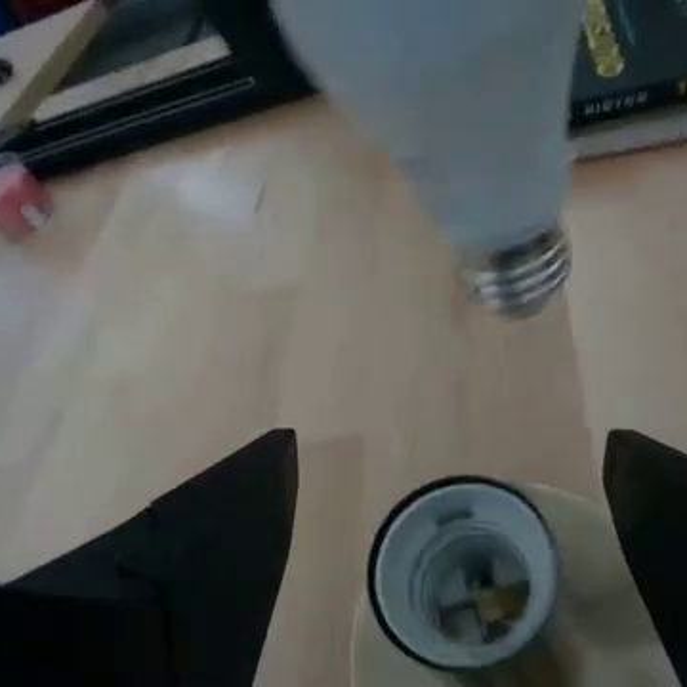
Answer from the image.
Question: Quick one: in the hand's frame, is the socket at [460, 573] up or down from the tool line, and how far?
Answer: down: 0.037 metres

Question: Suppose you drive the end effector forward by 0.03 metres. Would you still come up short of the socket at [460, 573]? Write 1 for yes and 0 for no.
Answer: 0

